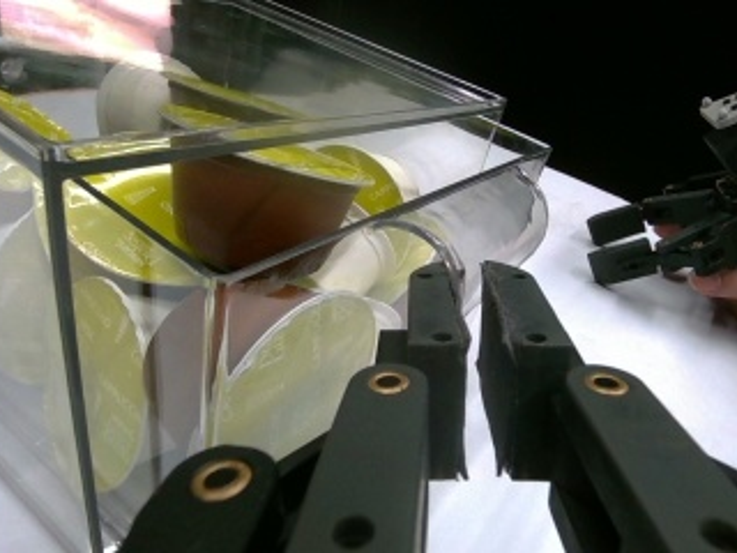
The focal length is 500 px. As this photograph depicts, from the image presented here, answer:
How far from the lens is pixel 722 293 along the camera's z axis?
0.29 meters

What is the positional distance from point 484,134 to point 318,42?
3.48 inches

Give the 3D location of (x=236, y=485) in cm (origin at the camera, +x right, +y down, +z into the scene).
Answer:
(-1.4, 2.3, 5.7)

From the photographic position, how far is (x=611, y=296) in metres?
0.32

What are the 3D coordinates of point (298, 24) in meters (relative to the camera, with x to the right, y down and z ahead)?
(-0.030, -0.111, 0.223)

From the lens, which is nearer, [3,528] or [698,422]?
[3,528]

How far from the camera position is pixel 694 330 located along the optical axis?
1.016 feet

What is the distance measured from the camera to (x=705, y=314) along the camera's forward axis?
333mm

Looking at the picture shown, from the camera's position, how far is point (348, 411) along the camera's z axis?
64mm

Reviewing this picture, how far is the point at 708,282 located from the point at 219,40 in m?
0.31

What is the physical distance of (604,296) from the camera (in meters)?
0.32

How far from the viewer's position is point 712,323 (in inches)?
12.77

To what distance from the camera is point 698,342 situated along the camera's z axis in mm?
298

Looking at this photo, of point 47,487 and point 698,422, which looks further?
point 698,422

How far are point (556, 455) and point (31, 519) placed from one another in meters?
0.14

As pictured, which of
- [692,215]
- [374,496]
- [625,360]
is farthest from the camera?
[692,215]

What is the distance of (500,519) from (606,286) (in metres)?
0.22
